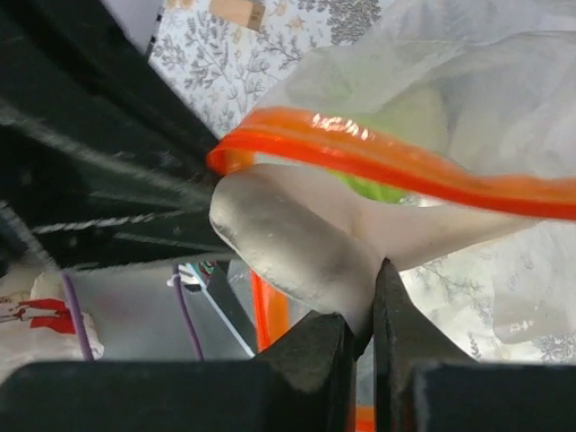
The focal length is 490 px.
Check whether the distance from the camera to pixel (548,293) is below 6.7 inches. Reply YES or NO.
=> NO
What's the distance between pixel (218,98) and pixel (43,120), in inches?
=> roughly 16.8 inches
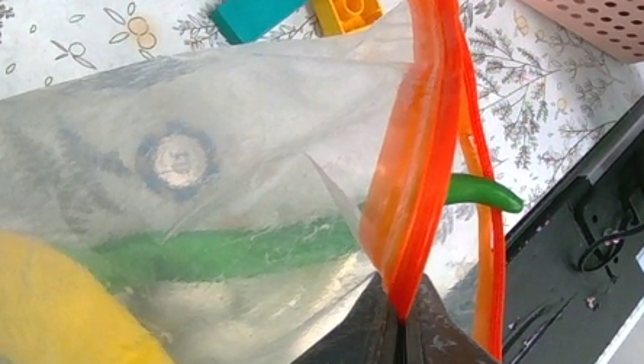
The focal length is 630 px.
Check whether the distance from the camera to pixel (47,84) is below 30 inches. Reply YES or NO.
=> YES
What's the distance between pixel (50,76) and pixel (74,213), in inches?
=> roughly 2.6 inches
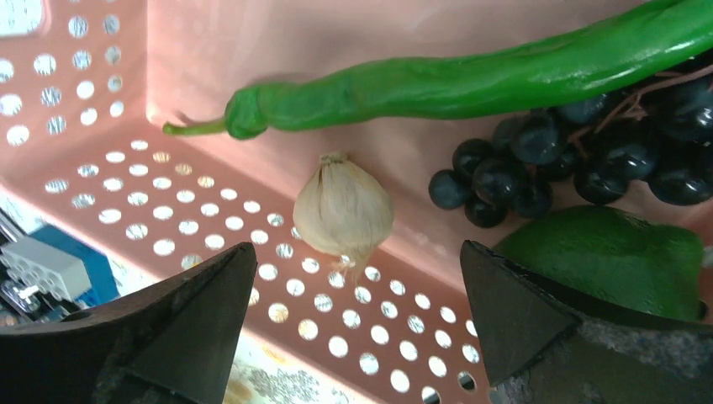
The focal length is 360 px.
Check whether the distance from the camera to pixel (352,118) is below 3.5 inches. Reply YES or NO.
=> NO
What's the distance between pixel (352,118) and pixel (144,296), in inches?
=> roughly 3.6 inches
